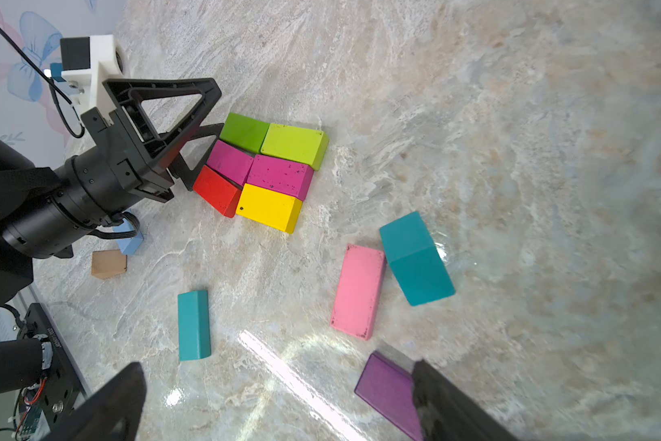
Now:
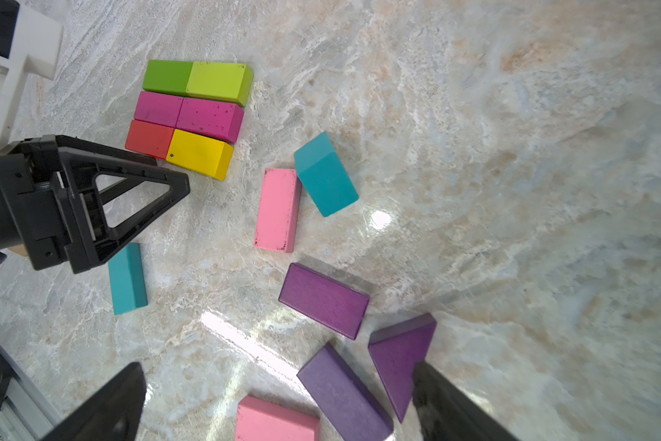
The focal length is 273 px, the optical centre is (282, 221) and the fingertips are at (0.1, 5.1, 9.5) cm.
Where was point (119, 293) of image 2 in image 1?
[185, 338]
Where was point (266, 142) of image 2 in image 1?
[348, 212]
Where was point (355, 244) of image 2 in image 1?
[448, 345]
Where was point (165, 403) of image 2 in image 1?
out of view
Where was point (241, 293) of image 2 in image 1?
[309, 368]
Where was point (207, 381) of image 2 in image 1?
out of view
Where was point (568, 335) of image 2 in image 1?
out of view
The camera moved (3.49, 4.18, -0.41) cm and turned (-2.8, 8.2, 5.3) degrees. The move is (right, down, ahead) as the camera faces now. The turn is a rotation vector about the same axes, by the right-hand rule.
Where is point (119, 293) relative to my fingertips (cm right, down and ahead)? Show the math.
Match in image 1: (185, 338)
Lens distortion: small
Corrected for the turn = (185, 338) rotated by (2.8, -8.2, -5.3) degrees = (152, 340)
Shift in y = 340 - 293 = 47 px
Pixels from centre = 340 - 221 = 119 px
Depth = (focal length × move down - pixels from centre × move ahead) / shift = (273 × 4.18 - 119 × (-0.41)) / 47 = (1141.14 - (-48.79)) / 47 = 1189.93 / 47 = 25.3 cm
Right of the camera ≈ -15.1 cm
Down from the camera ≈ 6.3 cm
Offset = (right, down, depth) - fingertips = (-15.1, 6.3, 25.3) - (0.1, 5.1, 9.5) = (-15.2, 1.2, 15.8) cm
Between the fingers? no
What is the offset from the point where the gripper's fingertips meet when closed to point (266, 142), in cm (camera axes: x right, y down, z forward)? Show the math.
Match in image 1: (348, 212)
Lens distortion: small, but non-square pixels can throw off triangulation
Depth ≈ 23.8 cm
Right of the camera ≈ -1.4 cm
Down from the camera ≈ -6.4 cm
Offset = (right, down, depth) - fingertips = (-1.4, -6.4, 23.8) - (0.1, 5.1, 9.5) = (-1.5, -11.5, 14.3) cm
Between the fingers? no
